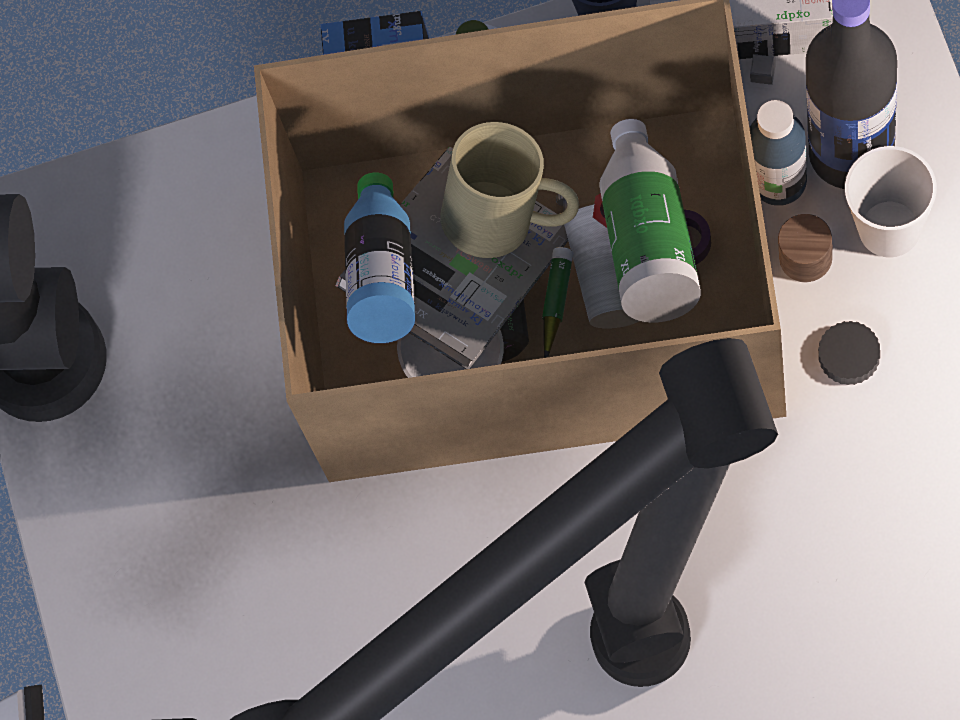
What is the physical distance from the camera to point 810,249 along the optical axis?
273.4 centimetres

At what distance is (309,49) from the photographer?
3.687 metres

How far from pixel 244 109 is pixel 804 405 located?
1.909 ft

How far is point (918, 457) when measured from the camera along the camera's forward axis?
2.709m

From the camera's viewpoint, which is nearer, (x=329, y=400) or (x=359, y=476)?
(x=329, y=400)

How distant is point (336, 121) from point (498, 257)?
198 millimetres

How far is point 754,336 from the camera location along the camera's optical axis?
8.325 feet

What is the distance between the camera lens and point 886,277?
276.7cm

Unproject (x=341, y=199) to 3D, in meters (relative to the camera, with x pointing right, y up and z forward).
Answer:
(-0.124, 0.144, 2.846)

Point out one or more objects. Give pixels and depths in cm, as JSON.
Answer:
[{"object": "bottle", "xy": [647, 229], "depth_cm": 256.6}]

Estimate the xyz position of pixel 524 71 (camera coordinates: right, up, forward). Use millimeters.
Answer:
(38, 247, 2718)

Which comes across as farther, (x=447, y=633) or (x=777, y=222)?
(x=777, y=222)

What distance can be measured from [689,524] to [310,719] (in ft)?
1.025

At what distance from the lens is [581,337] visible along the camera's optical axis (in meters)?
2.777

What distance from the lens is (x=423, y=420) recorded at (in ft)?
8.650

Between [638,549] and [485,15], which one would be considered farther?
[485,15]

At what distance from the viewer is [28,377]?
9.073ft

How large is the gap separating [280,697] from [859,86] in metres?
0.708
